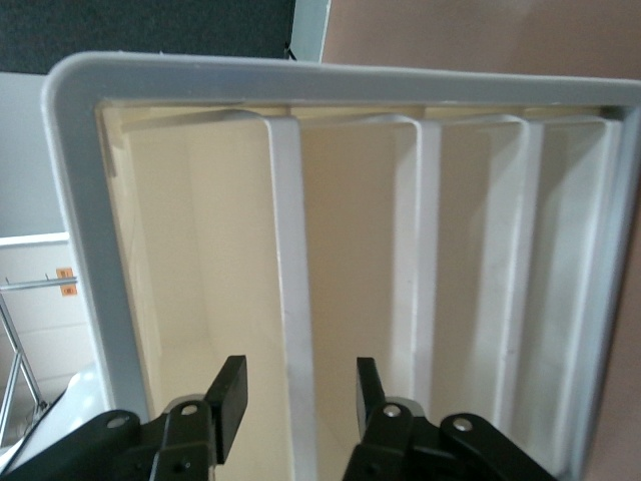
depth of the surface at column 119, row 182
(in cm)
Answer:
Somewhere near 13.7 cm.
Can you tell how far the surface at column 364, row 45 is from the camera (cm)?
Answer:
Around 48.9 cm.
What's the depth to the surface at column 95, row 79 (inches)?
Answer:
The surface at column 95, row 79 sits about 4.3 in away.
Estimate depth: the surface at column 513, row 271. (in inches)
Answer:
8.5 in or so.
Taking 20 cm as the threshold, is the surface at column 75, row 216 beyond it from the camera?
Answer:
no
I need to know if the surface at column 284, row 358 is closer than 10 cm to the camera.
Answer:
no
